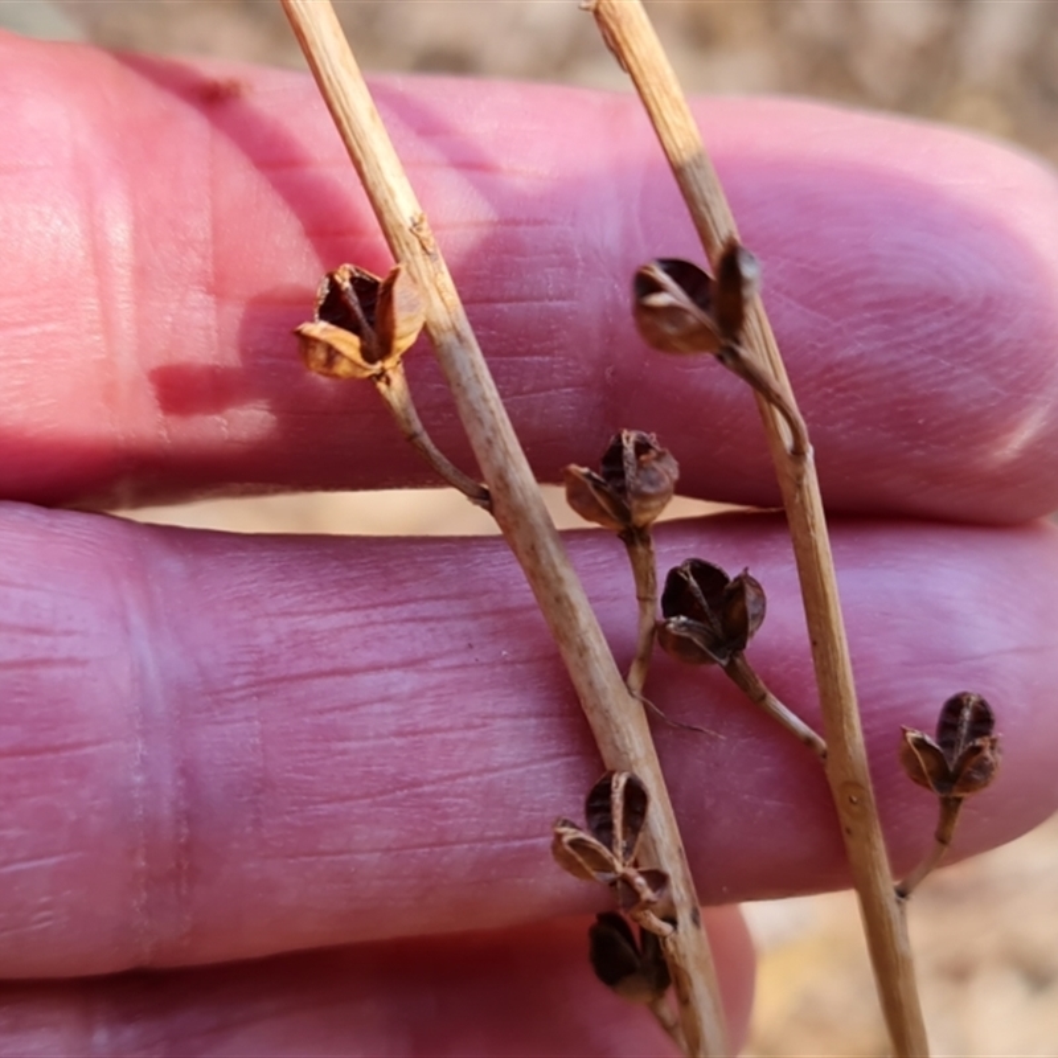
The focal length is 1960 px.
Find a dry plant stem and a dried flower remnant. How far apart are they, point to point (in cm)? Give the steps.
Dry plant stem: pixel (646, 605), depth ≈ 7.9 cm
Dried flower remnant: pixel (630, 520), depth ≈ 7.6 cm
Offset in the image plane ≈ 0.3 cm
Depth offset = 7.9 - 7.6 = 0.3 cm
Distance = √(offset in the image plane² + depth offset²) = √(0.3² + 0.3²) = 0.4 cm
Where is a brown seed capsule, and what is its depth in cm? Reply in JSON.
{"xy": [614, 848], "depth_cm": 7.5}
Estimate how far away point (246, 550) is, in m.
0.093
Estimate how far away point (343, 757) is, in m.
0.088
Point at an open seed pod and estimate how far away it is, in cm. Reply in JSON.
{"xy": [361, 323], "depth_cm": 7.8}
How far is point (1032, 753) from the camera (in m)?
0.090
